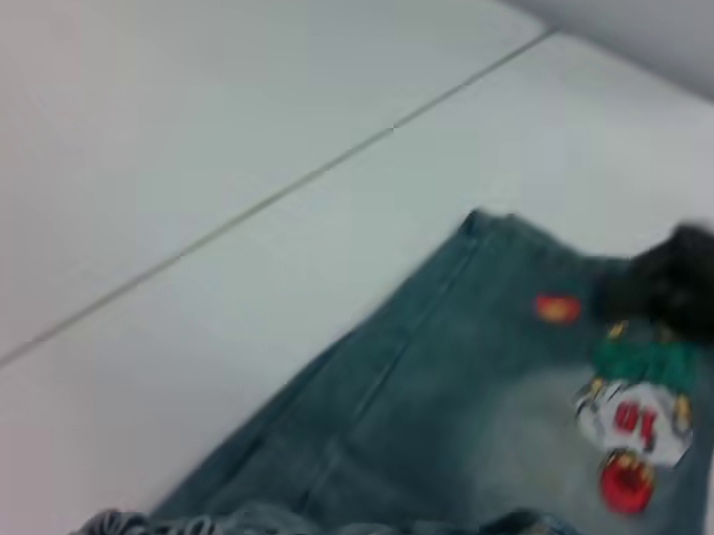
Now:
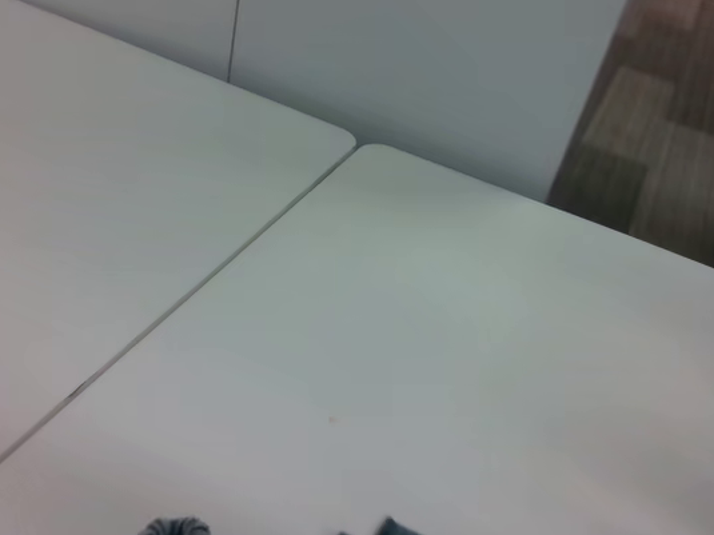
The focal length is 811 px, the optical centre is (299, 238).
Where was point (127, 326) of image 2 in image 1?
[315, 139]
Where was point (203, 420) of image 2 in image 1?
[381, 226]
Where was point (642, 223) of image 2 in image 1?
out of view
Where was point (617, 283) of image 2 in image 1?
out of view
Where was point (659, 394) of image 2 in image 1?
out of view
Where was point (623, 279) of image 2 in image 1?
out of view
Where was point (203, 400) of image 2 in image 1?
[382, 211]
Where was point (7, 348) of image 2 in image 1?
[209, 138]
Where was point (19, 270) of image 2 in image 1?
[221, 78]
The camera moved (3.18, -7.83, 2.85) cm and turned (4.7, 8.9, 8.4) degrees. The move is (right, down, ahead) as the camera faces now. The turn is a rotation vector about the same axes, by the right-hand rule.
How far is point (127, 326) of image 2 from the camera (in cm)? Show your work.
Same point in image 1: (315, 139)
Lens distortion: small
Without the rotation = (315, 139) rotated by (-4.7, -8.9, -8.4) degrees = (179, 213)
Shift in y = 213 - 326 = -113 px
Pixels from centre = 213 - 238 = -25 px
Depth = (focal length * move down - pixels from centre * move ahead) / shift = (811 * (-7.83) - (-25) * 2.85) / (-113) = (-6350.13 - (-71.25)) / (-113) = -6278.88 / (-113) = 55.6 cm
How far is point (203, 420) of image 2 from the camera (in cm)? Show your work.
Same point in image 1: (381, 226)
Lens distortion: small
Without the rotation = (381, 226) rotated by (-4.7, -8.9, -8.4) degrees = (257, 290)
Shift in y = 290 - 420 = -130 px
Pixels from centre = 290 - 238 = 52 px
Depth = (focal length * move down - pixels from centre * move ahead) / shift = (811 * (-7.83) - 52 * 2.85) / (-130) = (-6350.13 - 148.2) / (-130) = -6498.33 / (-130) = 50.0 cm
